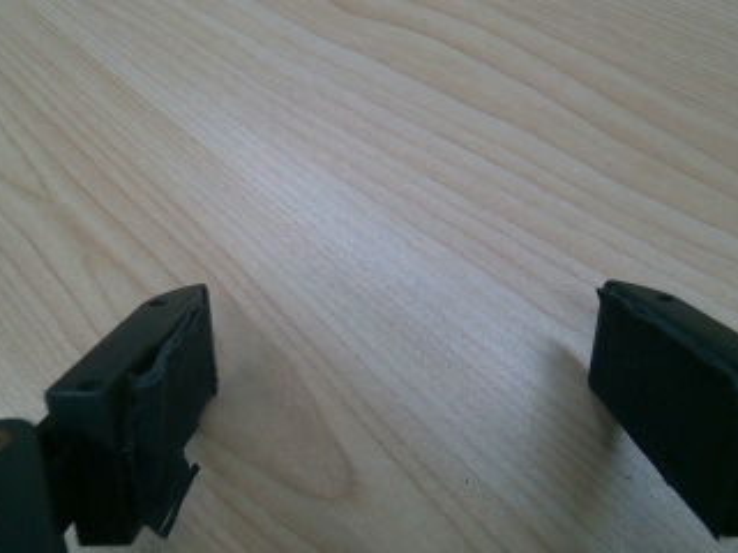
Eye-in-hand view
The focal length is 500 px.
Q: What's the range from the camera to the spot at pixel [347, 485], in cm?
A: 9.3 cm
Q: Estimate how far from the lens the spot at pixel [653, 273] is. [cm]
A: 11.6 cm
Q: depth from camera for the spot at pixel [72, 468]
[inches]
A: 2.3 in
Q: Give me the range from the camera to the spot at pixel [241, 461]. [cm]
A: 9.4 cm
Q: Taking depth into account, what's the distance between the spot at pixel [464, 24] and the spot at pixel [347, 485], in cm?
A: 14.2 cm
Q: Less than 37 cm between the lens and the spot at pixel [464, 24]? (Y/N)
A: Y
